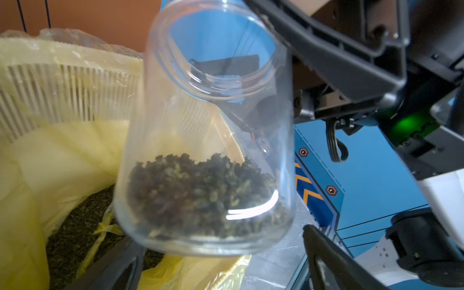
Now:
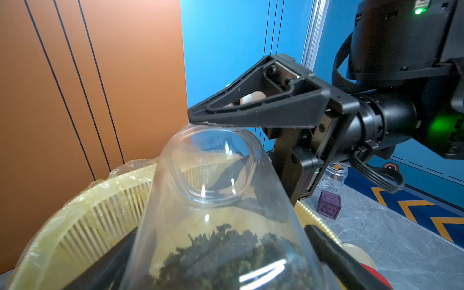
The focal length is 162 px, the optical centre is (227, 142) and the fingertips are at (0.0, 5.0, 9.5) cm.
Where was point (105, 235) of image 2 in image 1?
[24, 108]
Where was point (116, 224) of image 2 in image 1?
[40, 100]
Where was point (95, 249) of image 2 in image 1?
[6, 119]
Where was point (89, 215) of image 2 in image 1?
[1, 74]
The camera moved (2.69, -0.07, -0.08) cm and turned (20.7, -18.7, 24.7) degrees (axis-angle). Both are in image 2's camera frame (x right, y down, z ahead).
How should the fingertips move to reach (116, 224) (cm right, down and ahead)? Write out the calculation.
Match in image 1: (40, 100)
Lens distortion: small
With the camera's turn undone = (40, 100) rotated by (-20.7, 18.7, -24.7) degrees = (136, 217)
Parallax in x = 136 − 116 = 20 px
Pixels from centre = 136 − 227 = -91 px
Depth = (focal length × move right − pixels from centre × move ahead) ÷ parallax = (162 × 2.69 − (-91) × (-0.08)) ÷ 20 = (435.78 − 7.28) ÷ 20 = 428.5 ÷ 20 = 21.4 cm
Right of the camera ≈ -14.6 cm
Down from the camera ≈ 10.2 cm
From the fingertips = (right, down, depth) − fingertips = (-14.6, 10.2, 21.4) − (0.0, 5.0, 9.5) = (-14.6, 5.2, 11.9) cm
Between the fingers? no
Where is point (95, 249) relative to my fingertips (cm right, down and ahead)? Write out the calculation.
Match in image 1: (6, 119)
Lens distortion: small
With the camera's turn undone = (6, 119) rotated by (-20.7, 18.7, -24.7) degrees = (118, 242)
Parallax in x = 118 − 95 = 23 px
Pixels from centre = 118 − 227 = -109 px
Depth = (focal length × move right − pixels from centre × move ahead) ÷ parallax = (162 × 2.69 − (-109) × (-0.08)) ÷ 23 = (435.78 − 8.72) ÷ 23 = 427.06 ÷ 23 = 18.6 cm
Right of the camera ≈ -15.2 cm
Down from the camera ≈ 11.5 cm
From the fingertips = (right, down, depth) − fingertips = (-15.2, 11.5, 18.6) − (0.0, 5.0, 9.5) = (-15.2, 6.5, 9.1) cm
Between the fingers? no
